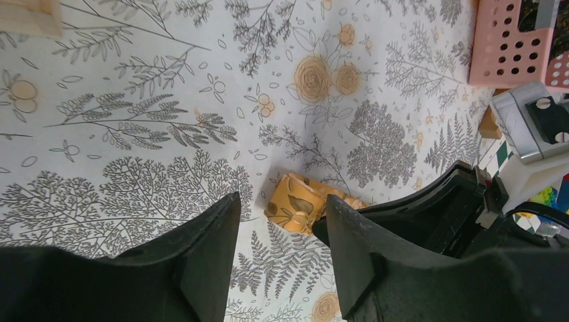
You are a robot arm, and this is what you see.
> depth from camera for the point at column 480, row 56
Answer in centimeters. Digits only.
37.4
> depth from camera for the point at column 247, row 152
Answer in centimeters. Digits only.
22.6
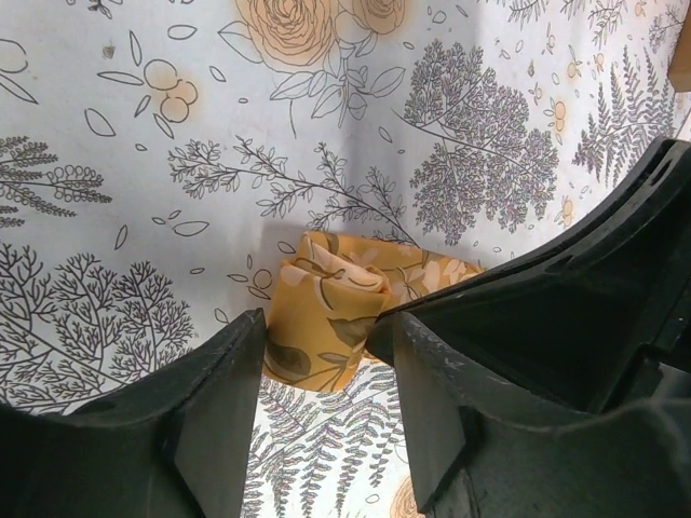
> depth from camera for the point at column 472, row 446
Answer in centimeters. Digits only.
6.7
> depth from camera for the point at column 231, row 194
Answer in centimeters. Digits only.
15.2
